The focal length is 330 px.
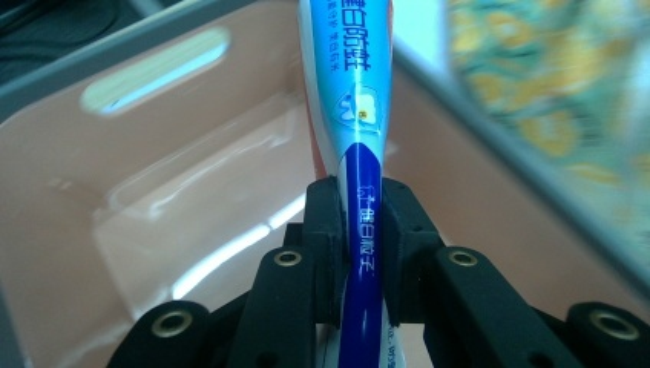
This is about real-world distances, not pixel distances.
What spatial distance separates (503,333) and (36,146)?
21.0cm

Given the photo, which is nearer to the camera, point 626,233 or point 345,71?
point 345,71

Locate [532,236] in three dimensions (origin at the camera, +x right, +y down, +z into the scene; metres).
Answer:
(0.095, 0.024, 0.151)

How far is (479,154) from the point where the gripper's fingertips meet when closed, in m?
0.076

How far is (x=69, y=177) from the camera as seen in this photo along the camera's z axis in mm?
189

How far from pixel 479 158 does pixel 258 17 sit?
14.3 centimetres

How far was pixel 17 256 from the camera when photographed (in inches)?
6.26

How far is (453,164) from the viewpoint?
17.1cm

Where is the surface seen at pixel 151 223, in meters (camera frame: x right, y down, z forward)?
(-0.111, 0.025, 0.212)

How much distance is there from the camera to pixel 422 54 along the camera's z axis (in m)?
0.281

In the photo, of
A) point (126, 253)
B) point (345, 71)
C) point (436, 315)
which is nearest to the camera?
point (436, 315)

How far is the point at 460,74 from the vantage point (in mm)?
262

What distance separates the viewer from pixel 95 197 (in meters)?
0.209

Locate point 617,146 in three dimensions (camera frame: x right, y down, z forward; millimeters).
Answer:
(214, -28, 242)

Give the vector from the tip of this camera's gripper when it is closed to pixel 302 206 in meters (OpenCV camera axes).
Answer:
(-0.024, 0.007, 0.107)

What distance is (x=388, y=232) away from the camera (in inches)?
3.32

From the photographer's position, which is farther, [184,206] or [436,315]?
[184,206]

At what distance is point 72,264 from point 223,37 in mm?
155

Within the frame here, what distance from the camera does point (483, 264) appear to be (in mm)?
68

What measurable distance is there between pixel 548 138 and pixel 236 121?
227 mm

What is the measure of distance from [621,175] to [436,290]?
0.250 m

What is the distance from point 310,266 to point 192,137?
0.191m

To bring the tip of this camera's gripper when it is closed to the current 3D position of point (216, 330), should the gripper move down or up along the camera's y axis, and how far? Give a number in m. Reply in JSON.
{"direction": "down", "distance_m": 0.020}

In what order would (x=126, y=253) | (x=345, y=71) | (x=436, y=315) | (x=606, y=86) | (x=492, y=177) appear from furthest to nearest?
(x=606, y=86) → (x=126, y=253) → (x=492, y=177) → (x=345, y=71) → (x=436, y=315)

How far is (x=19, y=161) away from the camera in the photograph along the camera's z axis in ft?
0.529

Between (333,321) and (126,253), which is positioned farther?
(126,253)

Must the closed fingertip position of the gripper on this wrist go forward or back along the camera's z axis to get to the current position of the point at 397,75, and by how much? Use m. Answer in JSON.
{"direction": "forward", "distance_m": 0.057}
